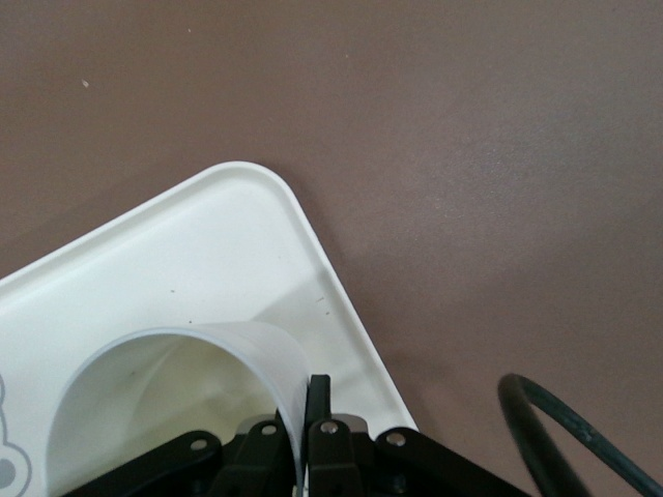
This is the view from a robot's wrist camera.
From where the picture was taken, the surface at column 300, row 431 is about 124mm away.
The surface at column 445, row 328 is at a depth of 209mm.
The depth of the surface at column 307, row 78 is 218mm.
